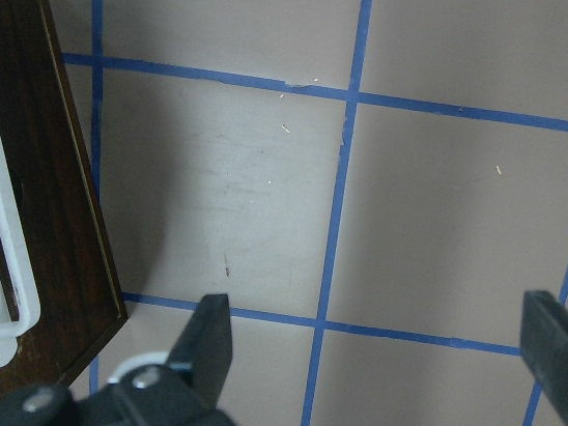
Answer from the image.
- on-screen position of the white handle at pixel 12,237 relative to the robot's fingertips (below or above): Above
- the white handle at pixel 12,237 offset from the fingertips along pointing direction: 14.7 centimetres
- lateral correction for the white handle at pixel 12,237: Left
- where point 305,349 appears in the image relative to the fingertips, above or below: Below
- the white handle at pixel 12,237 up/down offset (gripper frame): Down 2.6 centimetres
